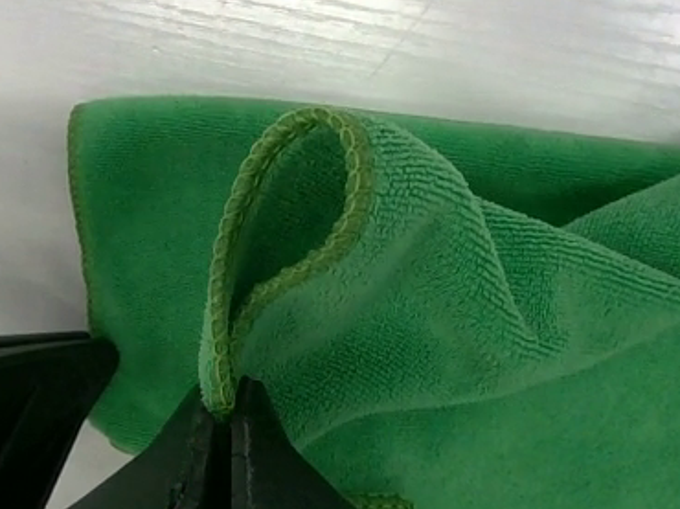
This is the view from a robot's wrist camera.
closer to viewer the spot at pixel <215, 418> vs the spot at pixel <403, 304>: the spot at pixel <215, 418>
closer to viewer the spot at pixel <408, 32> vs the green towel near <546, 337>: the green towel near <546, 337>
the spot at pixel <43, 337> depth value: 237 mm
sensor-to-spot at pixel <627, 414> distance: 224 mm
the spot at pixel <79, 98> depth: 244 mm
